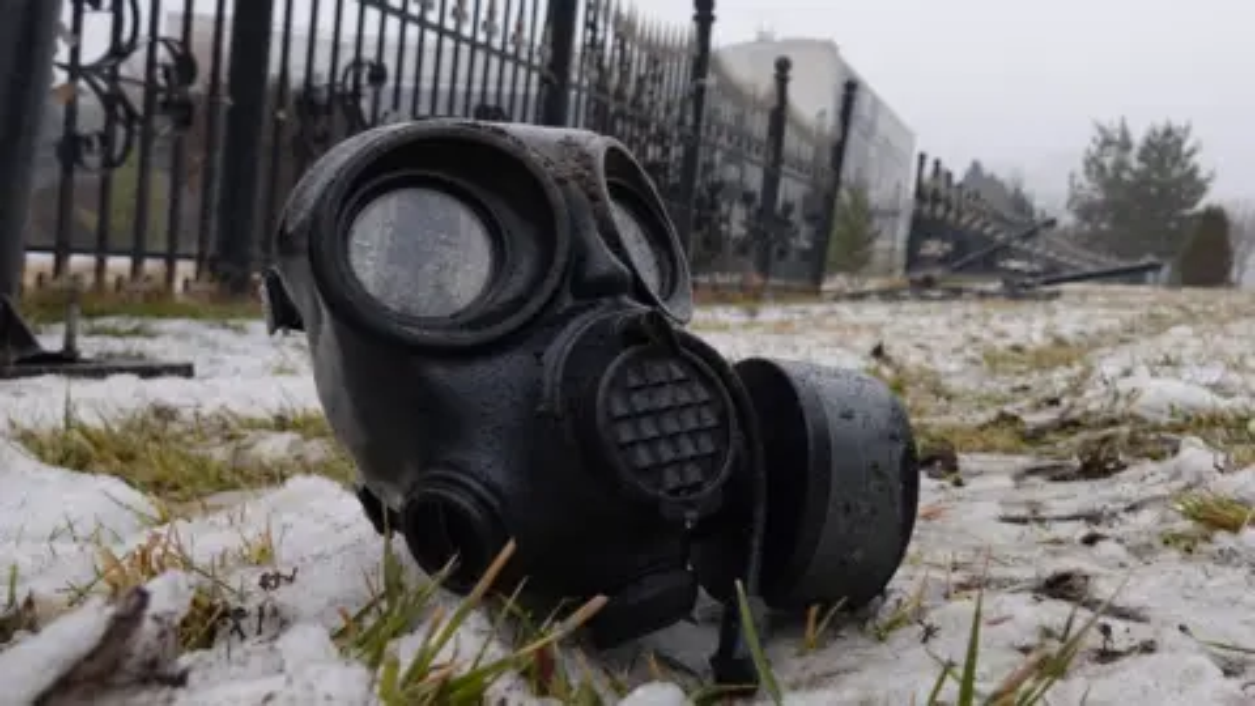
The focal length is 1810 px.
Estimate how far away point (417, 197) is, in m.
0.724
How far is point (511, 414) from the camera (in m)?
0.694
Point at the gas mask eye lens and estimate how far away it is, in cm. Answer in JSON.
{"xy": [422, 252], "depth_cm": 71.6}
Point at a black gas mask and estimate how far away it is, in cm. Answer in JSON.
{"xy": [573, 388], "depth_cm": 69.0}
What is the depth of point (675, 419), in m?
0.697
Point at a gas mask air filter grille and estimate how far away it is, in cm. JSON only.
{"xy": [665, 424], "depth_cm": 69.3}
